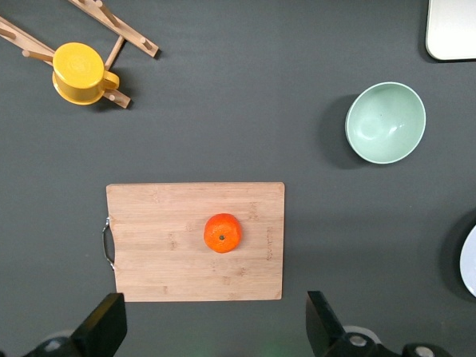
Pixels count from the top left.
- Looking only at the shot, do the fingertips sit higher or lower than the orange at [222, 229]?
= Lower
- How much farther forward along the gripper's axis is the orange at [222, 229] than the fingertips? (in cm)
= 36.9
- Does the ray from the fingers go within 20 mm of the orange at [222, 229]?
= No
